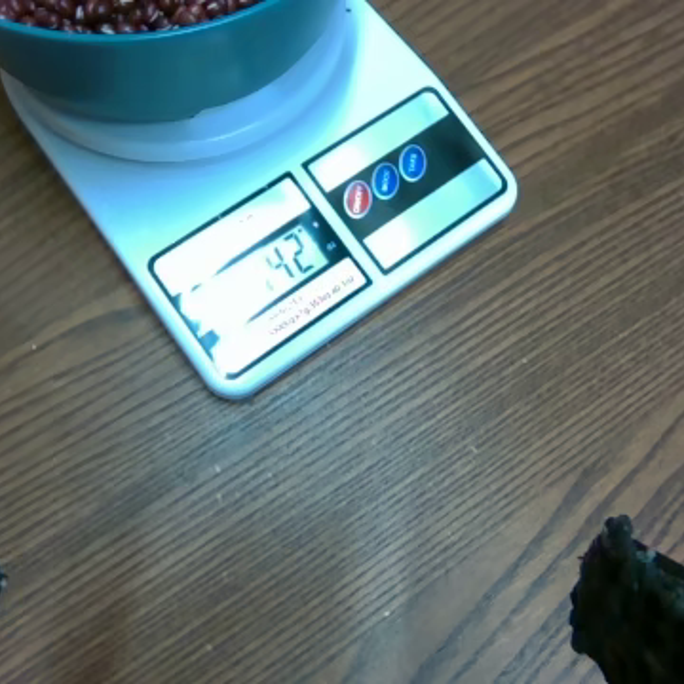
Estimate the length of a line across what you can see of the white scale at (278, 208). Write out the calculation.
Physical size ≈ 15.1 cm
Opposite edges: (112, 247), (403, 43)
Size in the image = √((403 - 112)² + (247 - 43)²) = 355 px
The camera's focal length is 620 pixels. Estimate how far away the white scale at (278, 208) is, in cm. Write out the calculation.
Depth = focal length · physical size / size in the image = 620 · 15.1 / 355 = 26.4 cm
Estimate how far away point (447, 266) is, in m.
0.259
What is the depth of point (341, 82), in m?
0.255
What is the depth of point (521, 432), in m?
0.241
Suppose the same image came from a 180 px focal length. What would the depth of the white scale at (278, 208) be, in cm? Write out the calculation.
Depth = focal length · physical size / size in the image = 180 · 15.1 / 355 = 7.7 cm
